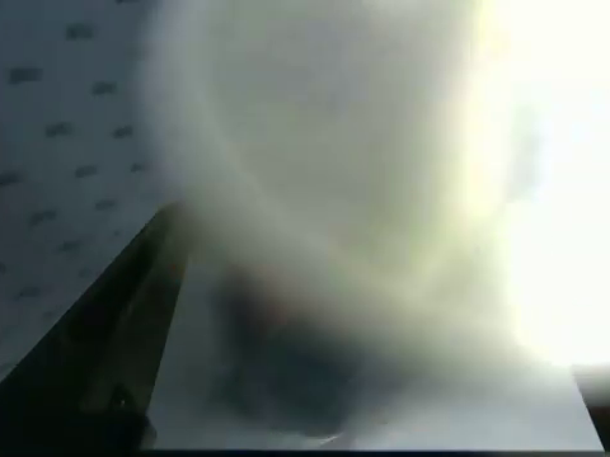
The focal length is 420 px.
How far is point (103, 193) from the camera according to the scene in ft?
0.642

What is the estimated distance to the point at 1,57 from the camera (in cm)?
13.6

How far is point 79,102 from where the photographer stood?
16.7cm

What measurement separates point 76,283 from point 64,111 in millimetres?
85

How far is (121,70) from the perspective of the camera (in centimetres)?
17.9

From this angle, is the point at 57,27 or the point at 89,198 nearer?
the point at 57,27

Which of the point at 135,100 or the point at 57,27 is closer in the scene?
the point at 57,27

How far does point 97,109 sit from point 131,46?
31 mm

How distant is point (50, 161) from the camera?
0.545ft

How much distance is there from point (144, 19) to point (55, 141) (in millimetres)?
64

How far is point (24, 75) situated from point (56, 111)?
0.68 inches

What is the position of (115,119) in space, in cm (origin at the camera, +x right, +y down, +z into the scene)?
(-8.2, -4.7, 18.6)

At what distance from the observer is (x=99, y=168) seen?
7.41 inches

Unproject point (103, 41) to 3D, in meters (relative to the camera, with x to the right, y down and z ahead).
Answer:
(-0.079, -0.074, 0.168)

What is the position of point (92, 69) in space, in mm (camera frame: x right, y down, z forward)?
(-83, -62, 167)

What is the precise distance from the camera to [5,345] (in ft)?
0.608

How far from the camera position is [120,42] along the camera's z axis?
0.573 ft

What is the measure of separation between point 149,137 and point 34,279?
0.265ft

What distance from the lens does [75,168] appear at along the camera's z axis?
17.8 centimetres
